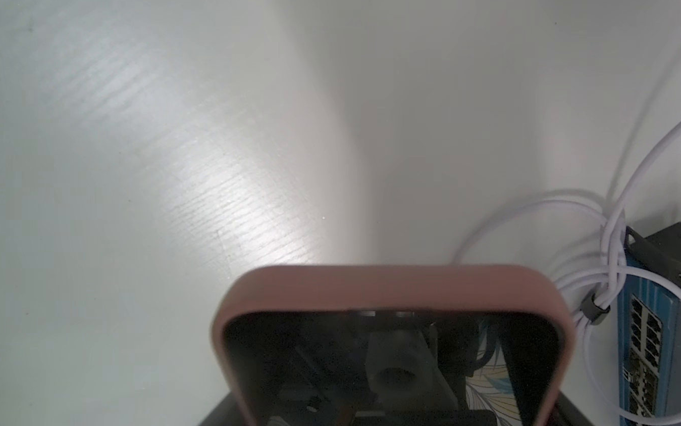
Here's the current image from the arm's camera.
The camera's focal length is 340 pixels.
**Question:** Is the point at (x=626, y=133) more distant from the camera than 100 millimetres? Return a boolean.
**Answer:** true

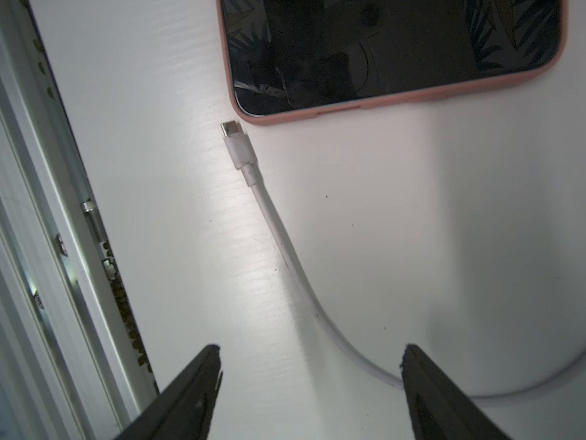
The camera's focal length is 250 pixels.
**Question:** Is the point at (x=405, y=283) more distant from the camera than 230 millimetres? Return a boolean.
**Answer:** false

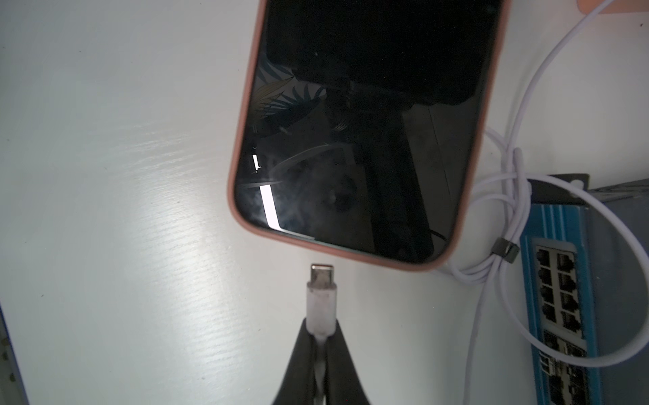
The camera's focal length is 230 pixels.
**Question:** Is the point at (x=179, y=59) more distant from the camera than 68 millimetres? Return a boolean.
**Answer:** true

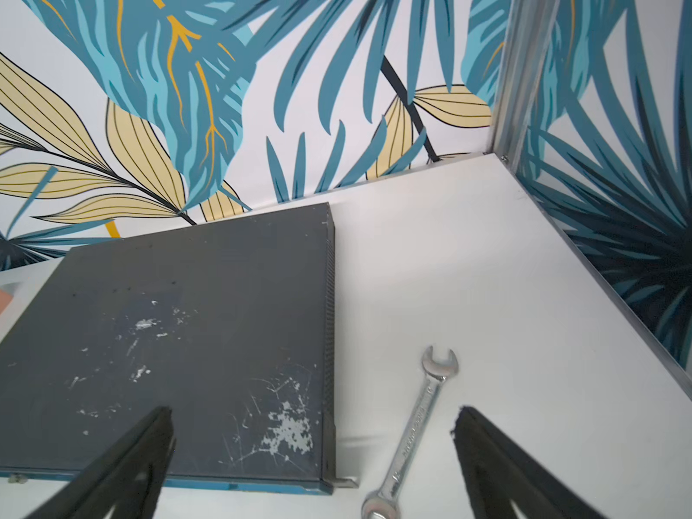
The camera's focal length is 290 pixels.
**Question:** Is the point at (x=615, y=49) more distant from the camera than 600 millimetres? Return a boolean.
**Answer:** false

